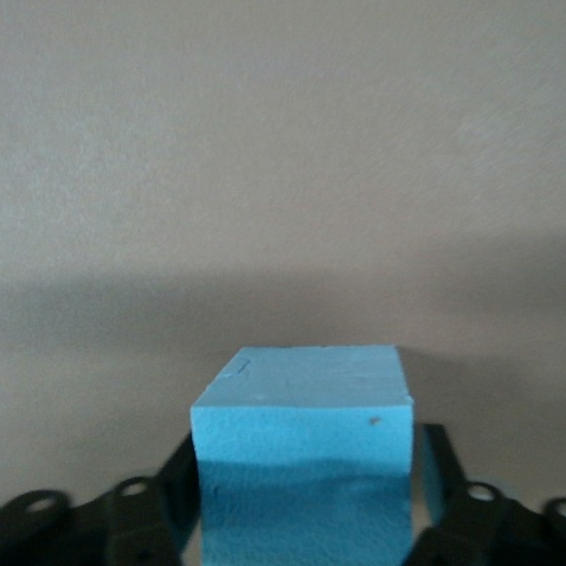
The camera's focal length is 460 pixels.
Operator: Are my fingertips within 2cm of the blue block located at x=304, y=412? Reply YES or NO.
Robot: NO.
